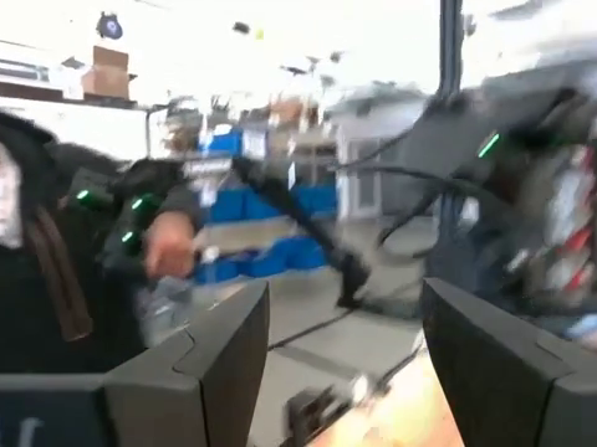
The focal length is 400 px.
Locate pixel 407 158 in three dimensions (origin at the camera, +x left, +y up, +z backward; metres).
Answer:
(-0.081, 0.048, -0.296)

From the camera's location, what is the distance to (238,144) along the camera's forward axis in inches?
131.35

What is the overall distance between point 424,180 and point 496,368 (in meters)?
0.23

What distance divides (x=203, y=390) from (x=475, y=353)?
5.1 cm

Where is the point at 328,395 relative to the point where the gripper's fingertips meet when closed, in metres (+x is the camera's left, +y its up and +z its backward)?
(-0.028, -0.208, -0.416)

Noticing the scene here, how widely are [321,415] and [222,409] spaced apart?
19.11 inches

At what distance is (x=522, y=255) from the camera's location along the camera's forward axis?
28.4 centimetres

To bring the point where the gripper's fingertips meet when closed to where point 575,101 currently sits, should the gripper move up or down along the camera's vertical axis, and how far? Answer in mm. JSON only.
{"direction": "up", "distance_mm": 114}

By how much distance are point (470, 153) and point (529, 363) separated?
0.24m

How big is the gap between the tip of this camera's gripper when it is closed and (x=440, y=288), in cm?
2.6

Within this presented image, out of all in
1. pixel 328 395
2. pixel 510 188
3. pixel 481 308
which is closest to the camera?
pixel 481 308

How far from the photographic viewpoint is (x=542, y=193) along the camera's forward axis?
0.30 metres

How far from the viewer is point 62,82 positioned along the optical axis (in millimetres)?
2676

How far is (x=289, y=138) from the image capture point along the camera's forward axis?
3.65m

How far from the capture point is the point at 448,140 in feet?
0.92

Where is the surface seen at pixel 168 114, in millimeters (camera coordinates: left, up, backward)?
(1072, 899, -3329)

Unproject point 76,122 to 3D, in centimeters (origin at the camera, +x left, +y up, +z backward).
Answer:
(163.1, 74.5, -296.2)

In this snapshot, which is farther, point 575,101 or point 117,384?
point 575,101

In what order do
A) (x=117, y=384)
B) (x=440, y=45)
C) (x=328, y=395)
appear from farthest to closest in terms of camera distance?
(x=440, y=45) → (x=328, y=395) → (x=117, y=384)

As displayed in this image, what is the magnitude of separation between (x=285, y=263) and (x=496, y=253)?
9.252ft

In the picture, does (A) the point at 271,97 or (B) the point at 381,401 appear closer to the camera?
(B) the point at 381,401

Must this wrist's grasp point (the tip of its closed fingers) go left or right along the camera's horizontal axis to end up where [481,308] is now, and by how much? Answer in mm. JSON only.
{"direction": "right", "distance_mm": 26}

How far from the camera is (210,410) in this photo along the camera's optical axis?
62 mm

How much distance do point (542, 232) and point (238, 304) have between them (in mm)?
284

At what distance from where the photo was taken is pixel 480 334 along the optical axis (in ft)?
0.24

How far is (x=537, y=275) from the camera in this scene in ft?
0.93

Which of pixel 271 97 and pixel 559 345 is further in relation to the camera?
pixel 271 97
